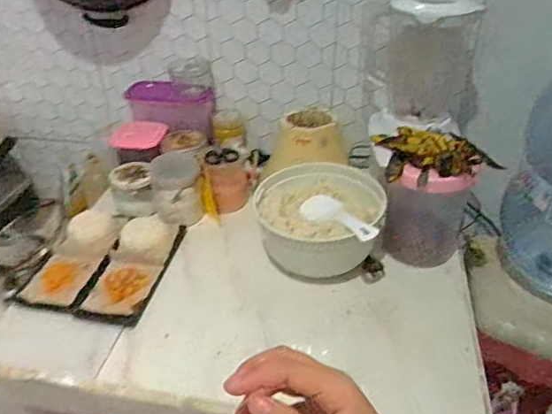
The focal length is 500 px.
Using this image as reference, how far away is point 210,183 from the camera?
34.80 inches

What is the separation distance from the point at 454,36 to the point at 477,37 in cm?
11.6

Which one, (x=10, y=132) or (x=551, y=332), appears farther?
(x=10, y=132)

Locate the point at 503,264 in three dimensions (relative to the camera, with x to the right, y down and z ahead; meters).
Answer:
(0.428, 0.107, 0.948)

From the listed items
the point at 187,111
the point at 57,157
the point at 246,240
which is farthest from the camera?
the point at 57,157

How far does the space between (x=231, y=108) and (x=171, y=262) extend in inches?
14.61

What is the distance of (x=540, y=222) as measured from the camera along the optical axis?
82.9cm

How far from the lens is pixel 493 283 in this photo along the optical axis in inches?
38.76

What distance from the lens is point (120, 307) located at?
74.4cm

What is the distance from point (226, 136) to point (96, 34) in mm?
333

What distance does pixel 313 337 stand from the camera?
0.725 metres

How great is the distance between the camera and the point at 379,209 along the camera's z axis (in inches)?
29.73

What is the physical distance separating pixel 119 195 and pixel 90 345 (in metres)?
0.315

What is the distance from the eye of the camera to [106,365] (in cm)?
66.9

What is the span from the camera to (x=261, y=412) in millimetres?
320

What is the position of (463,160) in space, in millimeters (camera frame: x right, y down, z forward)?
(267, -67, 720)

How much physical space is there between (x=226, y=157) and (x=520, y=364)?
2.149 feet

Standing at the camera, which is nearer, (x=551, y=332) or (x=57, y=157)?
(x=551, y=332)

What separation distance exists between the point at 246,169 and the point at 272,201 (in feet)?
0.638

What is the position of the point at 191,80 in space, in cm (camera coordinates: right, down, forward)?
(-17.5, -26.0, 102.6)

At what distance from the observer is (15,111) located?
1.153m

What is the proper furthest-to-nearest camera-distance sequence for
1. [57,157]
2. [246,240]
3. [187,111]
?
[57,157]
[187,111]
[246,240]

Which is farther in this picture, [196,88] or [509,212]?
[196,88]
